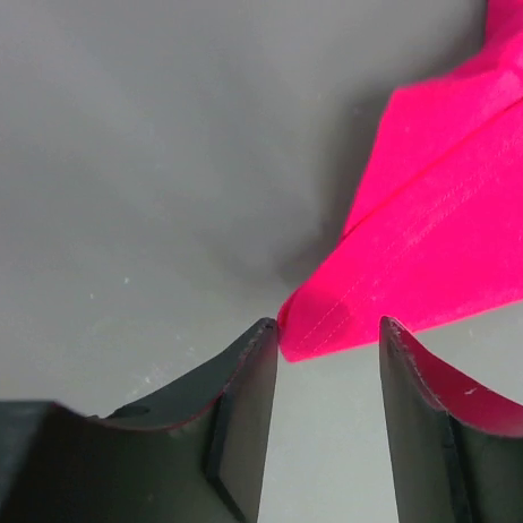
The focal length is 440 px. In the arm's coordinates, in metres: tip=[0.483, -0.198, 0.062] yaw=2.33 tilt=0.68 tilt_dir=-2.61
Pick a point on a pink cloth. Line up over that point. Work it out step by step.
Pink cloth: at (520, 180)
Where the gripper would land: (319, 315)
Error right in the picture ≈ 0.078 m
Error up in the picture ≈ 0.049 m
Picture right, in the arm's axes = (cos(yaw), sin(yaw)) = (cos(2.33), sin(2.33)) = (-0.688, 0.725)
Picture up, in the arm's axes = (-sin(yaw), cos(yaw)) = (-0.725, -0.688)
Move = error right × picture right + error up × picture up = 0.078 × (-0.688, 0.725) + 0.049 × (-0.725, -0.688) = (-0.089, 0.023) m
New position = tip + move = (0.483, -0.198) + (-0.089, 0.023) = (0.394, -0.175) m
Distance to move = √((-0.089)² + 0.023²) = 0.092 m
Lined up to begin with (within 0.02 m)? 0.092 ≥ 0.02, so no
